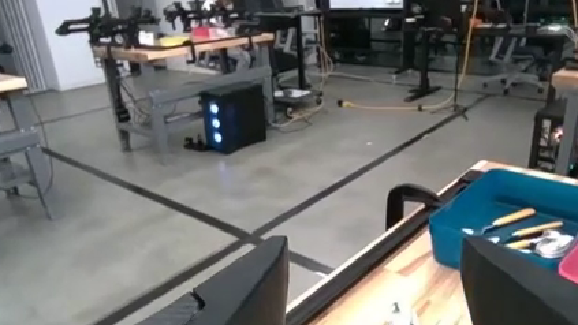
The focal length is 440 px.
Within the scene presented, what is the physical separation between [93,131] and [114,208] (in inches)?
73.73

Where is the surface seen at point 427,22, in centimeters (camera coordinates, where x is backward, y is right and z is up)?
(-367.1, 116.9, 118.2)

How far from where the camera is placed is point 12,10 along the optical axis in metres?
5.70

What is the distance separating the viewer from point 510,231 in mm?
673

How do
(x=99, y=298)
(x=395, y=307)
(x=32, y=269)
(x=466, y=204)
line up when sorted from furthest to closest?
(x=32, y=269), (x=99, y=298), (x=466, y=204), (x=395, y=307)

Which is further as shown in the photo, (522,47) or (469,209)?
(522,47)

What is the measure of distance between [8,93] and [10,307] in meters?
1.14

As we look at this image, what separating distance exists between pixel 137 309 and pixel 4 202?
5.630 ft

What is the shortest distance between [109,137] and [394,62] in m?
3.60

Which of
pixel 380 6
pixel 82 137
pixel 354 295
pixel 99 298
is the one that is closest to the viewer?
pixel 354 295

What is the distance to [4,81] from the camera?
95.93 inches

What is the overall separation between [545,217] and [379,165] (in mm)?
2393

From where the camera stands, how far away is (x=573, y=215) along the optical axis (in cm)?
68.0

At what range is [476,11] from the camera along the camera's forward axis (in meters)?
3.54

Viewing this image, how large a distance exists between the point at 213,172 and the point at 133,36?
4.209 feet

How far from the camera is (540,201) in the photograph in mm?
719

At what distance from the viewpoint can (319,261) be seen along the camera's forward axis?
2.08 m

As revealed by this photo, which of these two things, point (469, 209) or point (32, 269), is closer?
point (469, 209)

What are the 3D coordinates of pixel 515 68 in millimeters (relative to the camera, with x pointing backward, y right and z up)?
(-4727, 2531, 1047)

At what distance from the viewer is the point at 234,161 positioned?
3.40 m

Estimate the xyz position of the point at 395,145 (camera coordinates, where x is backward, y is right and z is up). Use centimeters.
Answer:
(-343.9, 84.6, 13.4)

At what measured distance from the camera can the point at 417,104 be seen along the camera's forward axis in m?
4.41

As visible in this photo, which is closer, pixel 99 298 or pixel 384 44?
pixel 99 298
